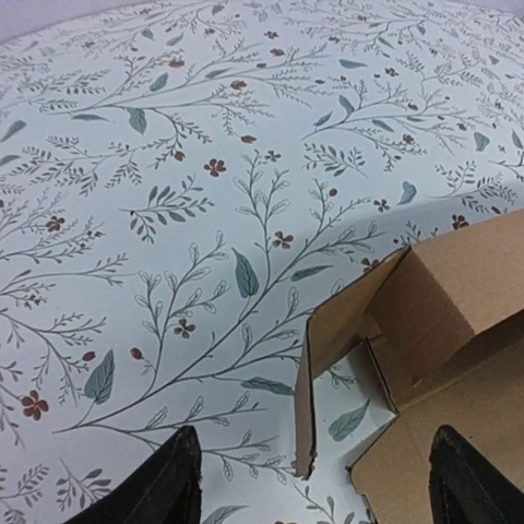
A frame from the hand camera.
What's the remaining forward stroke to the plain brown corrugated cardboard box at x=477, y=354?
Answer:
12.2 cm
